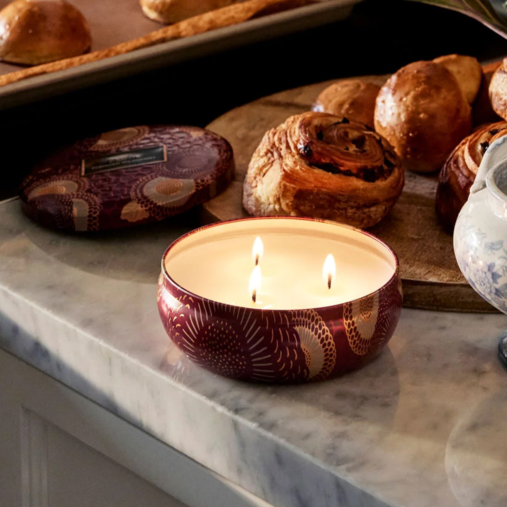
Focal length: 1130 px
line length the pain aux raisins pastry at (323, 171) to the burgundy metal candle tin at (279, 330): 14.8 cm.
sensor-to-pain aux raisins pastry at (323, 171) distance: 63.8 cm.
direct distance the three wick candle at (281, 263)–the floral pattern candle lid at (128, 177): 14.2 cm.
farthest of the floral pattern candle lid and the burgundy metal candle tin at (279, 330): The floral pattern candle lid.
